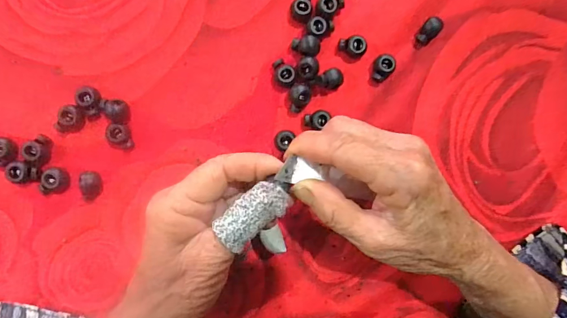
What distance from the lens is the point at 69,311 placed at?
255 mm

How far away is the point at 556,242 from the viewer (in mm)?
277

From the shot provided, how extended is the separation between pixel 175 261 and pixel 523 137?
0.860ft

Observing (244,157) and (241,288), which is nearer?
(244,157)

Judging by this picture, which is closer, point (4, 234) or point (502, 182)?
point (4, 234)

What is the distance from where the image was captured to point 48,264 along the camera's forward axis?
255 millimetres

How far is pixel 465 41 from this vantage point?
0.275 meters

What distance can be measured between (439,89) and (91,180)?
25.3 cm

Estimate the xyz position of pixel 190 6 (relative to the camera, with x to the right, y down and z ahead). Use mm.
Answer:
(-64, -106, 259)

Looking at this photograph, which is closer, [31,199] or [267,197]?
[267,197]

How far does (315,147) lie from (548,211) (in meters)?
0.203

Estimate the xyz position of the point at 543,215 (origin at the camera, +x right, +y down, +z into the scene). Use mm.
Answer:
(197, 43, 284)

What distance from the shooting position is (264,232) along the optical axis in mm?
239

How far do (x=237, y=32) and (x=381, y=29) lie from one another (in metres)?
0.103

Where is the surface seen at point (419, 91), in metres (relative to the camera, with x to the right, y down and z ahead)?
(0.100, -0.050, 0.275)

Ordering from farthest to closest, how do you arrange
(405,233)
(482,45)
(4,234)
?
(482,45) → (4,234) → (405,233)

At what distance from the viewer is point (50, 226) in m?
0.255

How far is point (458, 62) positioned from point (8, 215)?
1.094 ft

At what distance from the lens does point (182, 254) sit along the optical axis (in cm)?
20.2

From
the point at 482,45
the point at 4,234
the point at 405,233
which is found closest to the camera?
the point at 405,233

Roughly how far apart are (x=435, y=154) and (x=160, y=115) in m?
0.201

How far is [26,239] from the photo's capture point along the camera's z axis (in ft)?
0.829

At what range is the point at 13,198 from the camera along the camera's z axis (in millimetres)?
252
